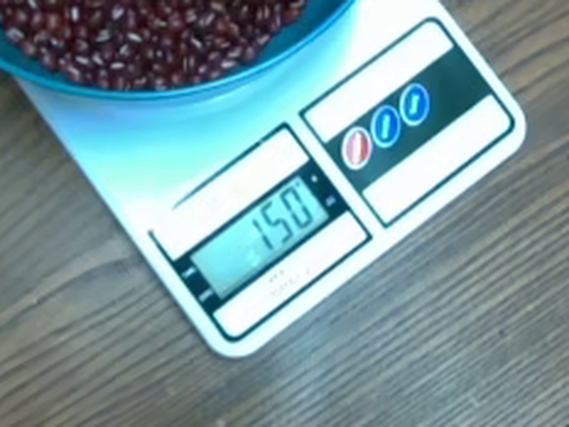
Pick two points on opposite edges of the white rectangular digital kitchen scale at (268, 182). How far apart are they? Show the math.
Physical size ≈ 15.1 cm
Edge pixels: (125, 227), (437, 0)
Apparent size = sqrt((437 - 125)^2 + (227 - 0)^2) = 386 px
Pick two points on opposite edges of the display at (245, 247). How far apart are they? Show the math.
Physical size ≈ 5.2 cm
Edge pixels: (204, 278), (315, 197)
Apparent size = sqrt((315 - 204)^2 + (278 - 197)^2) = 137 px
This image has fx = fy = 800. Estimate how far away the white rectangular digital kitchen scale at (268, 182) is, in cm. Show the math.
Depth = focal length * physical size / apparent size = 800 * 15.1 / 386 = 31.3 cm
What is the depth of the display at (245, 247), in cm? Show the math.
Depth = focal length * physical size / apparent size = 800 * 5.2 / 137 = 30.4 cm
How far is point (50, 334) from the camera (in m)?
0.315
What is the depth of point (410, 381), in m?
0.308
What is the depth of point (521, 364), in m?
0.308
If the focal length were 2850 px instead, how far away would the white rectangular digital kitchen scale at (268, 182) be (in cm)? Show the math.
Depth = focal length * physical size / apparent size = 2850 * 15.1 / 386 = 111.5 cm
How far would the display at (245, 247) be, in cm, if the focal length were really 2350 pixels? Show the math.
Depth = focal length * physical size / apparent size = 2350 * 5.2 / 137 = 89.2 cm
